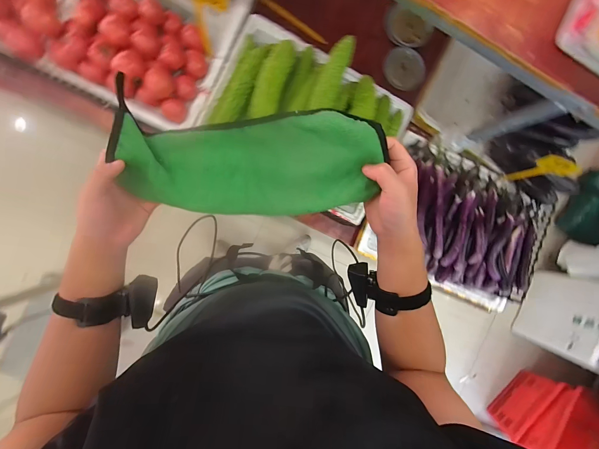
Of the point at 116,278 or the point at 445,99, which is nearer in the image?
the point at 116,278

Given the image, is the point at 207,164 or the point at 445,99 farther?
the point at 445,99

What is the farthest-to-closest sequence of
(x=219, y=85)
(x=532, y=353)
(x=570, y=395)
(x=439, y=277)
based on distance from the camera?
(x=532, y=353) → (x=570, y=395) → (x=439, y=277) → (x=219, y=85)

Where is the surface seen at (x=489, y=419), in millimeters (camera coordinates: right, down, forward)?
(1208, 1238, 1692)

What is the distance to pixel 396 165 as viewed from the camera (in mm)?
319

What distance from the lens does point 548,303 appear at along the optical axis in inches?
62.43

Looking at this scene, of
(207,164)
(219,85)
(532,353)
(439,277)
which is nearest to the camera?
(207,164)

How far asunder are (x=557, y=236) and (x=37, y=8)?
8.185ft

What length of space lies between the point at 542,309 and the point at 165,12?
7.596 ft

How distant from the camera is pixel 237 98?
73.9 cm

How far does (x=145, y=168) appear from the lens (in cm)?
33.6

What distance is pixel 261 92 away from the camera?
0.698m

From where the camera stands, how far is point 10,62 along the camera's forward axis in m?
0.754

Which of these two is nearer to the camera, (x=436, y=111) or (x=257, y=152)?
(x=257, y=152)

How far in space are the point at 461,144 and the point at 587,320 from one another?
1.338 metres

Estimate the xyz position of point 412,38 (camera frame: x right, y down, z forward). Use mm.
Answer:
(398, -658, 938)

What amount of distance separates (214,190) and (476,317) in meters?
2.005

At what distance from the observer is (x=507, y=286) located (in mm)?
888

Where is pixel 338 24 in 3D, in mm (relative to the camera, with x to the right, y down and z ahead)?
(138, -709, 940)

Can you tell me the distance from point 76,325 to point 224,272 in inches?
7.89

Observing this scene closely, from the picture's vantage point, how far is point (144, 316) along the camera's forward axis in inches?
14.88

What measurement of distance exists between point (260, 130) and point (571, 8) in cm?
66.9

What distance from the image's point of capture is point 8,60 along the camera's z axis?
29.38 inches
